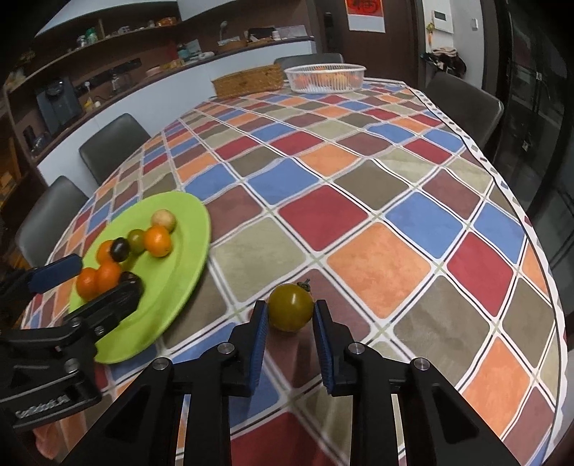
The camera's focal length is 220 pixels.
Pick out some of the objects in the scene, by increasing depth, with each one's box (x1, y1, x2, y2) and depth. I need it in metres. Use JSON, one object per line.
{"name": "beige round fruit", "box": [267, 280, 314, 332], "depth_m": 0.116}
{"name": "green plate", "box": [70, 191, 210, 364], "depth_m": 0.175}
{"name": "orange cherry tomato", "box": [144, 225, 172, 258], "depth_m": 0.187}
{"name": "orange cherry tomato", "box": [96, 240, 114, 265], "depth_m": 0.192}
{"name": "beige round fruit", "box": [151, 209, 177, 233], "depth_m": 0.207}
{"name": "white plastic basket", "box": [284, 63, 366, 94], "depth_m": 0.493}
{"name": "brown wicker basket", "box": [212, 65, 283, 98], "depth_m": 0.612}
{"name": "gray chair", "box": [274, 53, 344, 70], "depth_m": 0.829}

